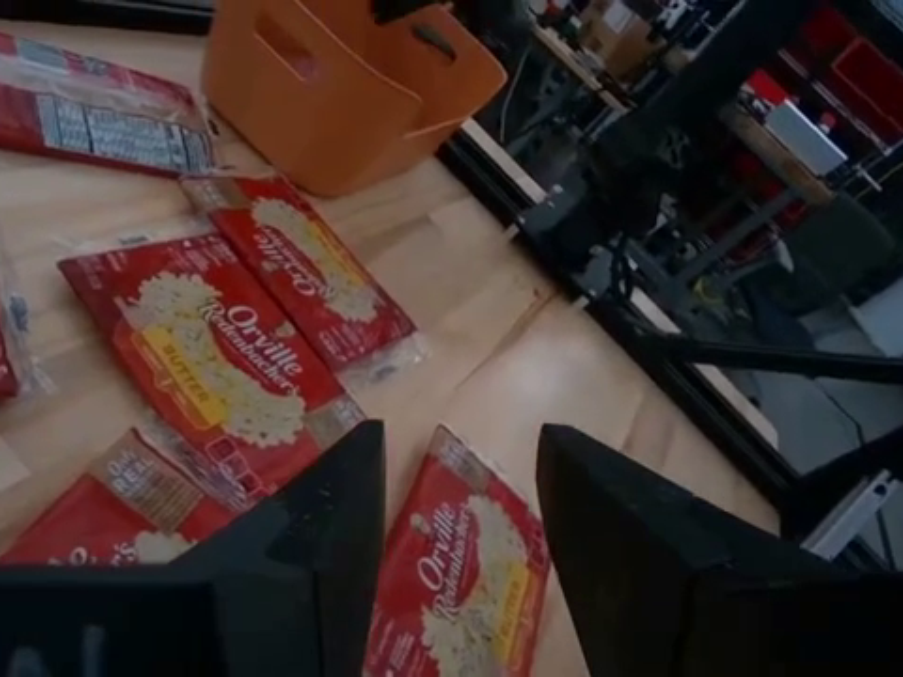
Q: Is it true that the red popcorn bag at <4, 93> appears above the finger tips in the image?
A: Yes.
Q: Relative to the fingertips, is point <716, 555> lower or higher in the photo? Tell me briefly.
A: In the photo, point <716, 555> appears lower than the fingertips.
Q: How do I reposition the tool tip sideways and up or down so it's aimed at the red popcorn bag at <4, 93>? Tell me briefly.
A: Go 24.5 centimeters left and 7.3 centimeters up.
